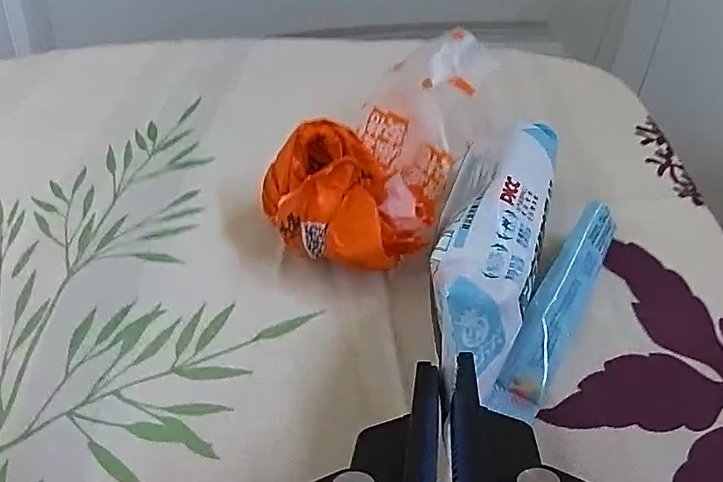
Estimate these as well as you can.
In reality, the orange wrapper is 4.0 centimeters wide.
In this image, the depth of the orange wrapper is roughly 15.9 centimeters.
